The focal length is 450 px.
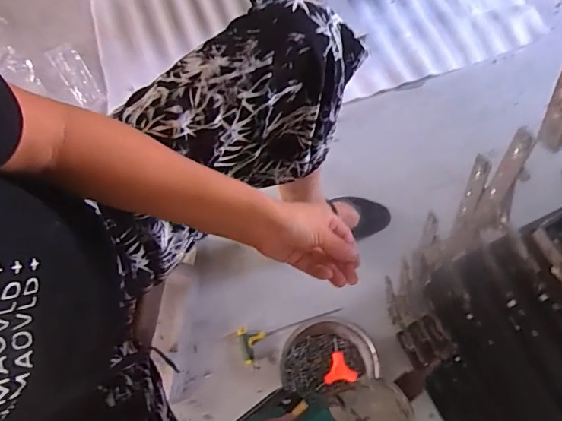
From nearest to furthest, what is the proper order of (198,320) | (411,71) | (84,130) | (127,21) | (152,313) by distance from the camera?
(84,130) → (152,313) → (198,320) → (411,71) → (127,21)

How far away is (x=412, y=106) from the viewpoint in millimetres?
1062

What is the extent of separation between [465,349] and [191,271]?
51.2 centimetres

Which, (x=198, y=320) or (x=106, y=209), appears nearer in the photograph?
(x=106, y=209)

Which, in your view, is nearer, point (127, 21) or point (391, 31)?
point (391, 31)

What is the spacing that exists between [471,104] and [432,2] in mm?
341

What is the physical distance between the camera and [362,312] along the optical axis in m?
0.877

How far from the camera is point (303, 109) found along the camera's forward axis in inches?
21.70

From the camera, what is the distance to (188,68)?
0.513m

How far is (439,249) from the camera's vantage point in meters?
0.549

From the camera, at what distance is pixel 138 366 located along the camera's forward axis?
1.712ft

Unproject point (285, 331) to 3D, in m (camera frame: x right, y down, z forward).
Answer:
(0.009, 0.237, 0.879)

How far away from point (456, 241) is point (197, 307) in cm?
53.1

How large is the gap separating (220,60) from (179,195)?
168 mm

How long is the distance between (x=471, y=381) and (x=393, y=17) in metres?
0.909

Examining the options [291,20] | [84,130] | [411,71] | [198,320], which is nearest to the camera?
[84,130]

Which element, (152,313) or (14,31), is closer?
(152,313)

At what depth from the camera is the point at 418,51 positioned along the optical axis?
1118mm

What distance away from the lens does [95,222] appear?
0.502 m

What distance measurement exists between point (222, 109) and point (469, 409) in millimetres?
603

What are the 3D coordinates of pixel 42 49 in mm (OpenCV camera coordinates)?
(-575, -390, 1113)

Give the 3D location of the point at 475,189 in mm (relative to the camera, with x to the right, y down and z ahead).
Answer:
(204, -22, 463)

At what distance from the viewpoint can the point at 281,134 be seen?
57.9 centimetres
